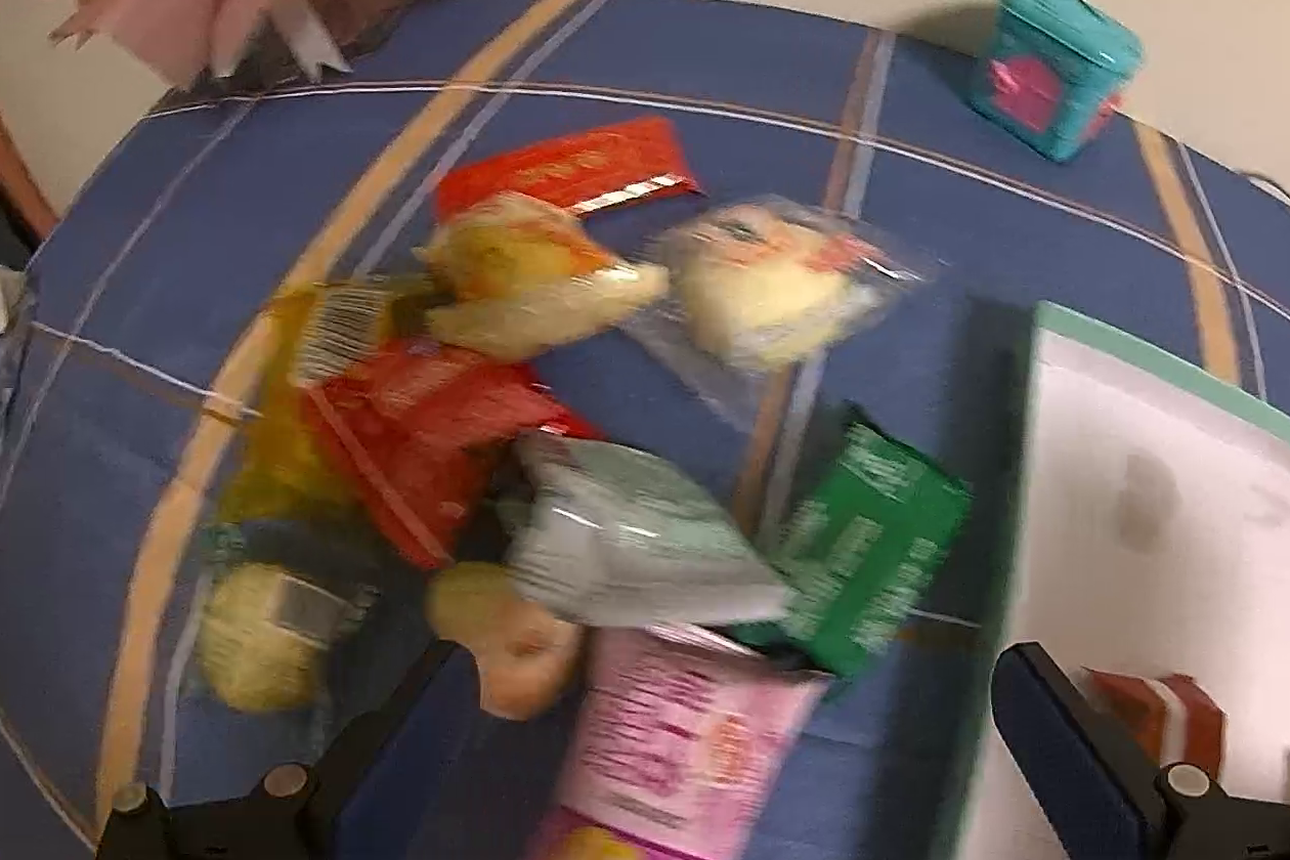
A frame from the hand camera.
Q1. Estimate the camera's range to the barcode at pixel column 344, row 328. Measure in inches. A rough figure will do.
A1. The camera is 7 inches from the barcode at pixel column 344, row 328.

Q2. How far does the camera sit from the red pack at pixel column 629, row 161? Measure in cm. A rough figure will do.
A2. It's about 25 centimetres away.

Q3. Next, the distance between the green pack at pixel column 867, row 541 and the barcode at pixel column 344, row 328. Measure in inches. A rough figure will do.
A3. ~7 inches

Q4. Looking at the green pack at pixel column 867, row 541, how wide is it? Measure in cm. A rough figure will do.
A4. It's about 4 centimetres across.

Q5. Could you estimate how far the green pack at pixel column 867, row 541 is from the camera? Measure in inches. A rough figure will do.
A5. 7 inches from the camera.

